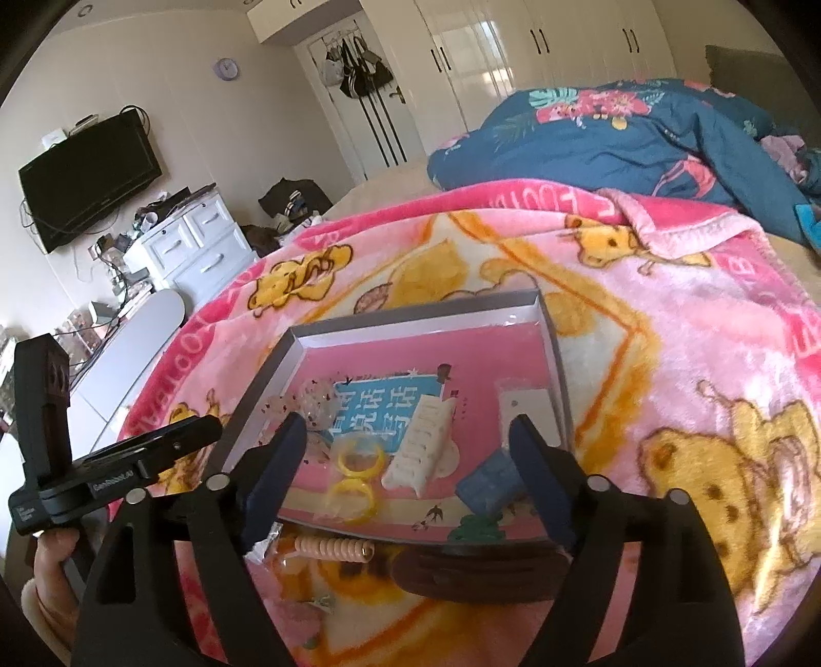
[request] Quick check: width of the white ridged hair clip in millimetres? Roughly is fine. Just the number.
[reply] 29
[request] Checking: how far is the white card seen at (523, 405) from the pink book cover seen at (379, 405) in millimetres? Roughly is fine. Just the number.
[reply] 129
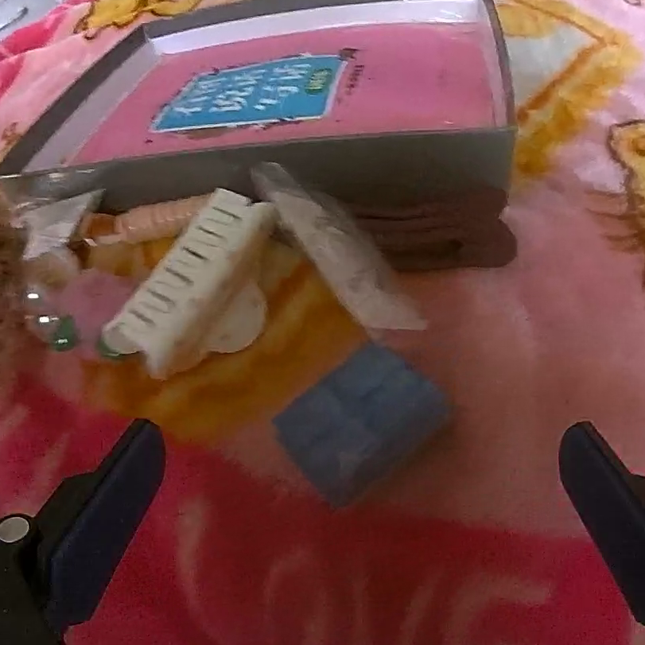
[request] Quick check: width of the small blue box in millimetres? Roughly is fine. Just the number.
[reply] 43
